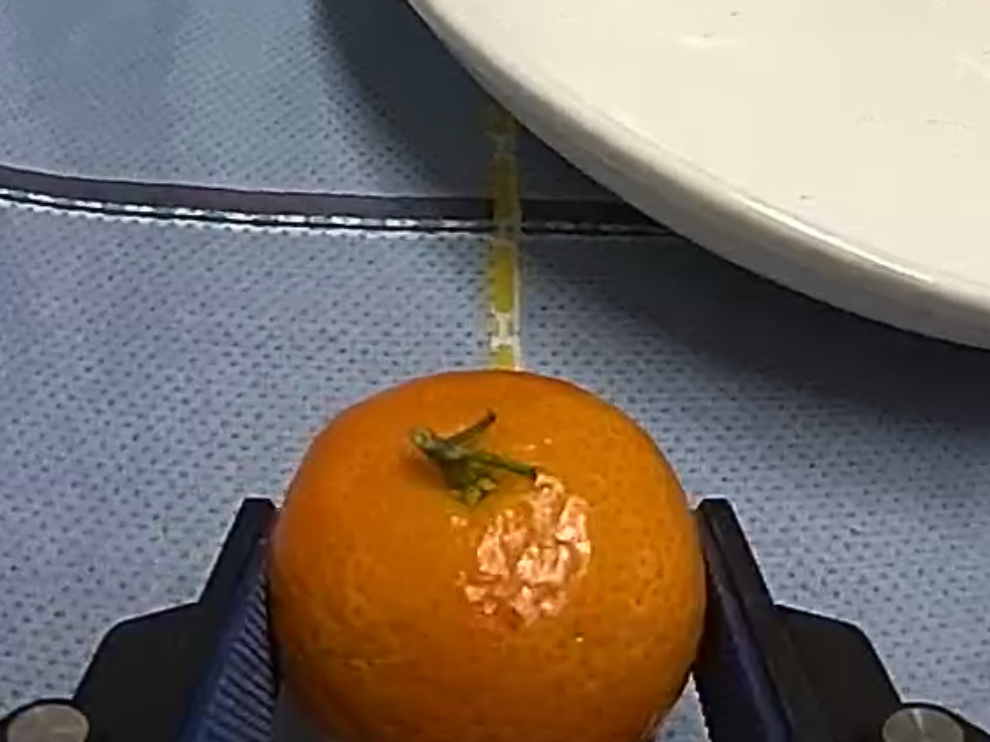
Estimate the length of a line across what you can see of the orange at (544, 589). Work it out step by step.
Real size ≈ 4.2 cm
Edges: (270, 589), (701, 589)
Size in the image = 701 - 270 = 431 px
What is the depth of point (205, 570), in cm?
14.4
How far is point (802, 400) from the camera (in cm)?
17.2
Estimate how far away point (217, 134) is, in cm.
19.9
